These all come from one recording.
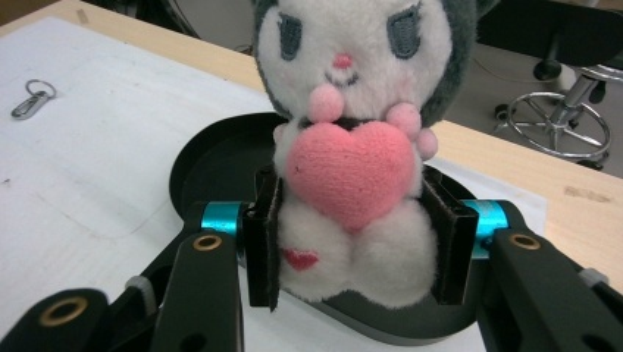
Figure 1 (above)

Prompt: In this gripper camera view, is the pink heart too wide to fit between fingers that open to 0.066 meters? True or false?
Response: False

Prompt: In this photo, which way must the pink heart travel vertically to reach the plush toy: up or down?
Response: up

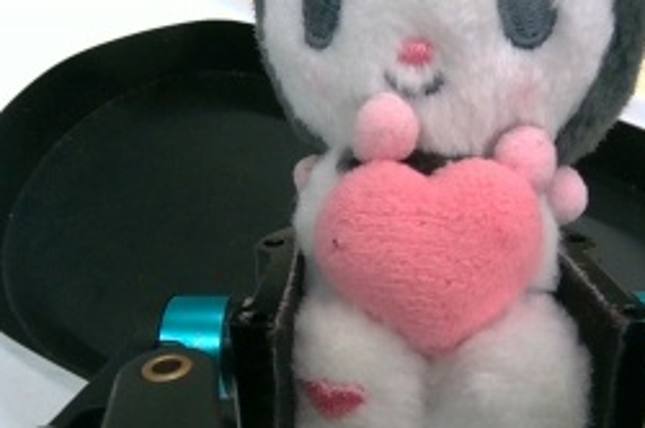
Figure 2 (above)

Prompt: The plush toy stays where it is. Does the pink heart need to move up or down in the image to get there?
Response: up

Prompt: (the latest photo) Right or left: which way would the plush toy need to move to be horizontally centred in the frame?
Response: left

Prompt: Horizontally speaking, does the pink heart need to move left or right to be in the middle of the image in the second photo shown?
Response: left

